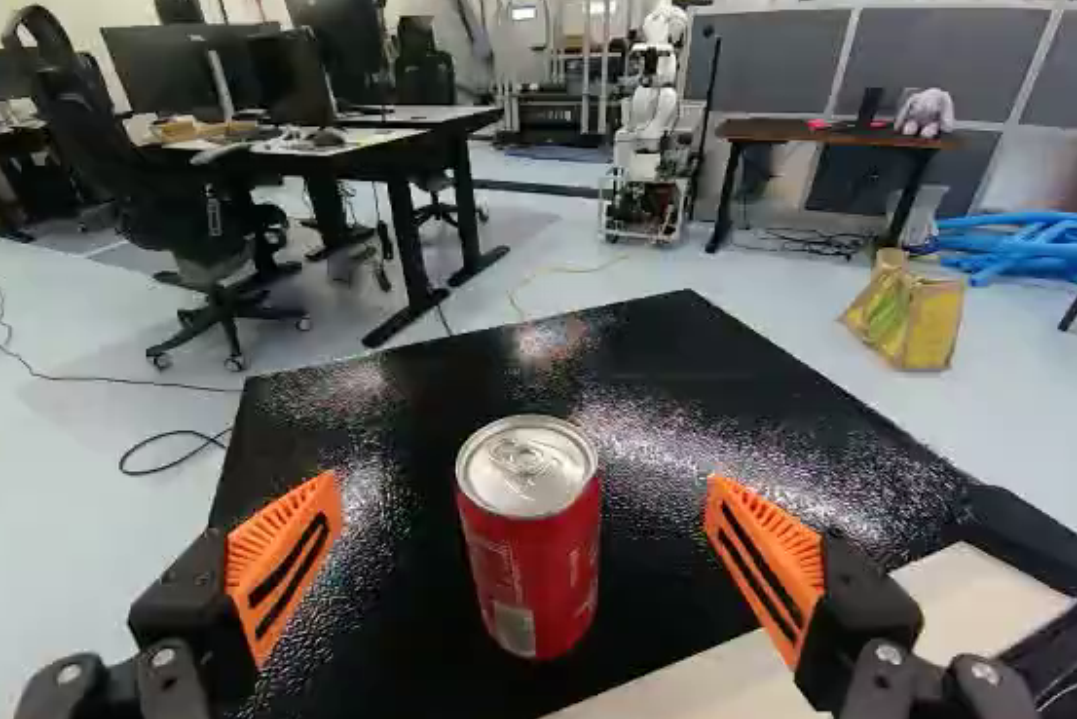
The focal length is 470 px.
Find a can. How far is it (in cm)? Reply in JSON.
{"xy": [536, 573], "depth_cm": 17.5}
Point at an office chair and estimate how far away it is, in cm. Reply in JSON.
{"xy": [203, 230], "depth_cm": 163.2}
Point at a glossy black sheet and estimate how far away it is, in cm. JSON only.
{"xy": [408, 682], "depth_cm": 21.2}
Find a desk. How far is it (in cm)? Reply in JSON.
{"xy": [359, 147], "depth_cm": 165.3}
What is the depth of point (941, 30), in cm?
227.5
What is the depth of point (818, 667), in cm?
11.5
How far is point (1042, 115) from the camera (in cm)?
229.9
